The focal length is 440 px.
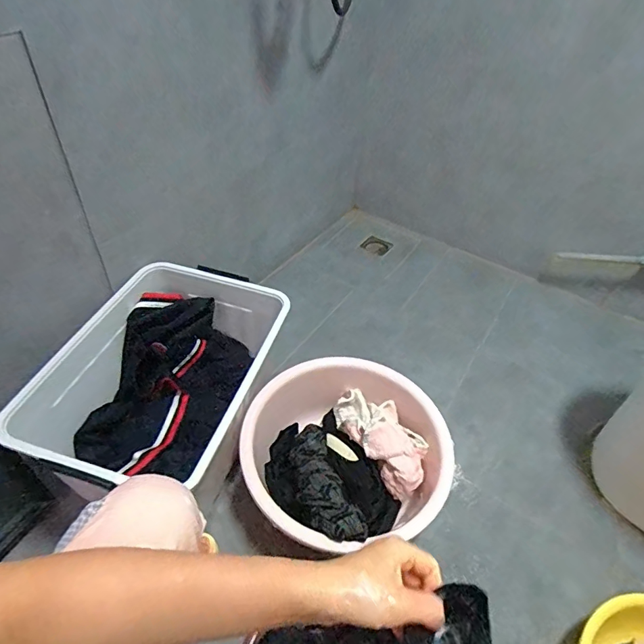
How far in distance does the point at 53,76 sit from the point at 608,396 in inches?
50.88

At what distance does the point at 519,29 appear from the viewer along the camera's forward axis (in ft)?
3.564

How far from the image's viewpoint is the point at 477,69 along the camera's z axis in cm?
119.3

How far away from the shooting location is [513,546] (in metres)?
0.828

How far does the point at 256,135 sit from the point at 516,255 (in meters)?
0.887

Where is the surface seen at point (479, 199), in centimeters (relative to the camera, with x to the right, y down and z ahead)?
(50.7, -39.2, 141.2)

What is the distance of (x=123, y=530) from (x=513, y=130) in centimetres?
133.1

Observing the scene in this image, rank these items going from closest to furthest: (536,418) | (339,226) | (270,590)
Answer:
1. (270,590)
2. (536,418)
3. (339,226)

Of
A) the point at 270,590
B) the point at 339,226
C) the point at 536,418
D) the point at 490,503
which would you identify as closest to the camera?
the point at 270,590

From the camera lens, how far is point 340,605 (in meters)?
0.335

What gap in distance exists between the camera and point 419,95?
1.273 metres

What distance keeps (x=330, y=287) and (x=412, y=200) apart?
44.3 centimetres

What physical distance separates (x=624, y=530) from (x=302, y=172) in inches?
45.68

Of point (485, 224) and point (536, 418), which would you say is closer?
point (536, 418)

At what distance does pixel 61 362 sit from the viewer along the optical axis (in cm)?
73.5

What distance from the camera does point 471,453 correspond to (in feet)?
3.190

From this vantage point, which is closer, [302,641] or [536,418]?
[302,641]

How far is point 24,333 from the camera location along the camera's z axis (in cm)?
74.4

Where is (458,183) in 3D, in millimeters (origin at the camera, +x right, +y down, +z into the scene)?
(439, -445, 1414)

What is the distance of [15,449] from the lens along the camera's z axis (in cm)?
58.8

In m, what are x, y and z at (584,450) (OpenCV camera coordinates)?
(0.581, 0.284, 0.974)

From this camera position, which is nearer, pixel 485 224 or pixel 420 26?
pixel 420 26

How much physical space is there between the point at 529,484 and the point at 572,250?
72.4 cm
